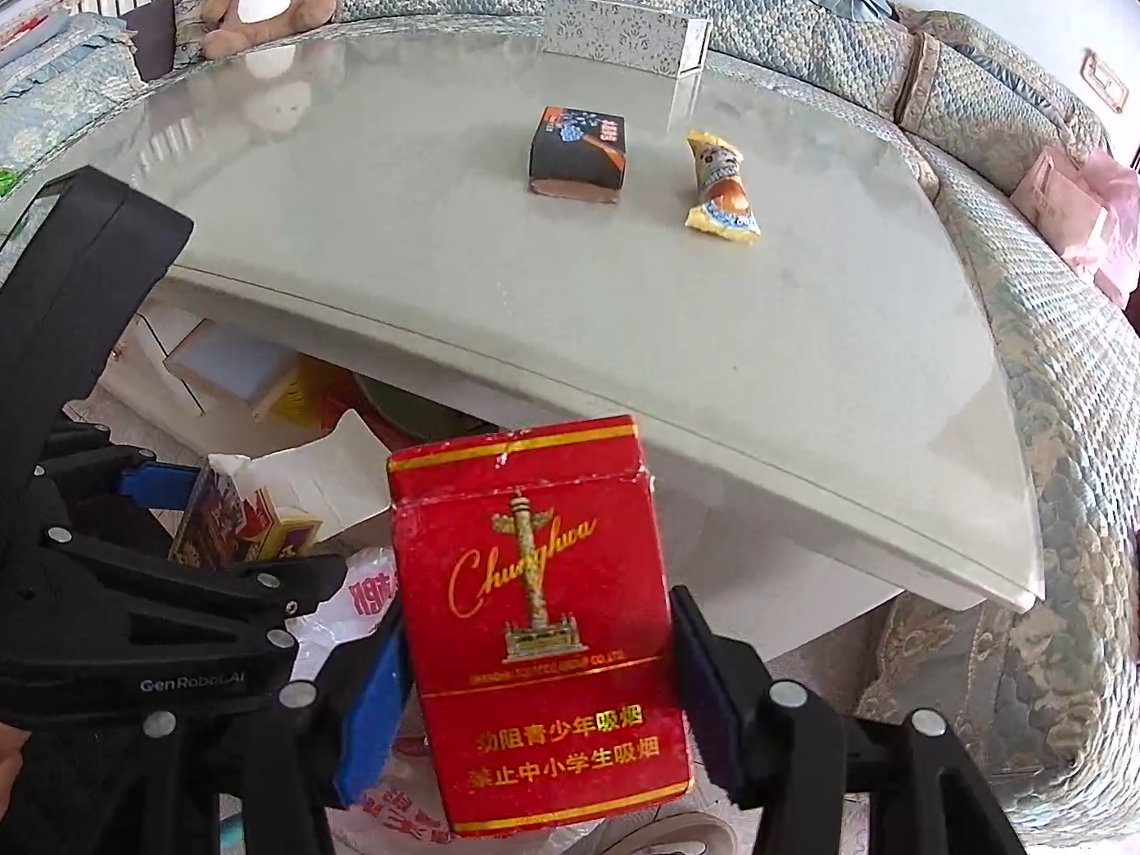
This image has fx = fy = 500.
teleop here, will the red cigarette pack fit between the pads at 2 centimetres open? No
whats closer to the camera the yellow wrapper or the red cigarette pack The red cigarette pack
